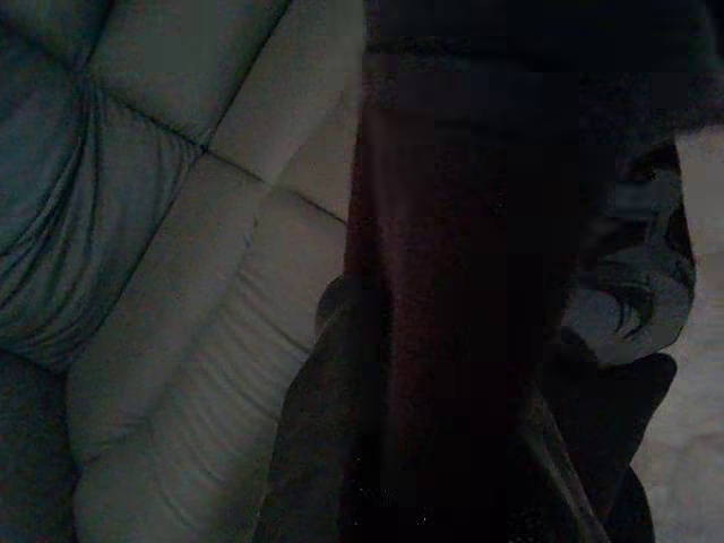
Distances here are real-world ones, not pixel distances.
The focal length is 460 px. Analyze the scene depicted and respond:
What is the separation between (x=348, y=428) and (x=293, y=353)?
48.3 cm

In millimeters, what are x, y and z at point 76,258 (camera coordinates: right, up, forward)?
(-472, 20, 745)

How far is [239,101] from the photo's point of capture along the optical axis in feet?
2.631

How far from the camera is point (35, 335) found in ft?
2.513

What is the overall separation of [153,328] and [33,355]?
11.23 inches

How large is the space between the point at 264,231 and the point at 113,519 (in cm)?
40.8

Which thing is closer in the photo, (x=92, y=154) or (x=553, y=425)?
(x=553, y=425)

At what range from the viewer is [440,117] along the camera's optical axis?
0.192 ft

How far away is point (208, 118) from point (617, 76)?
34.00 inches

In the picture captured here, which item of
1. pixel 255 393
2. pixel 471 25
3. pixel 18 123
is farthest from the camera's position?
pixel 18 123

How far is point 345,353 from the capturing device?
0.063m

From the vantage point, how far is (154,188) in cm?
78.7

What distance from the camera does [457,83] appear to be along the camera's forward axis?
57 millimetres

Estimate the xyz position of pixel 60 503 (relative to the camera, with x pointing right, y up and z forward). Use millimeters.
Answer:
(-412, -317, 617)

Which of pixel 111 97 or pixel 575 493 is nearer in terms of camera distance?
pixel 575 493

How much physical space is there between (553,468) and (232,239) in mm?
633

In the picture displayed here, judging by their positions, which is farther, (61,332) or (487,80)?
(61,332)

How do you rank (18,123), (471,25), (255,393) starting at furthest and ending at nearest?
(18,123)
(255,393)
(471,25)

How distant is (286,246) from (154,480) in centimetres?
33.0

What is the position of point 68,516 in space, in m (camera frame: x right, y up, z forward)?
(-0.394, -0.328, 0.606)

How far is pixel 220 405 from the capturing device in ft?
1.783

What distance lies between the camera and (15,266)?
2.348 ft

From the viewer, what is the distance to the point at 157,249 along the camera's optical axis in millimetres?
763
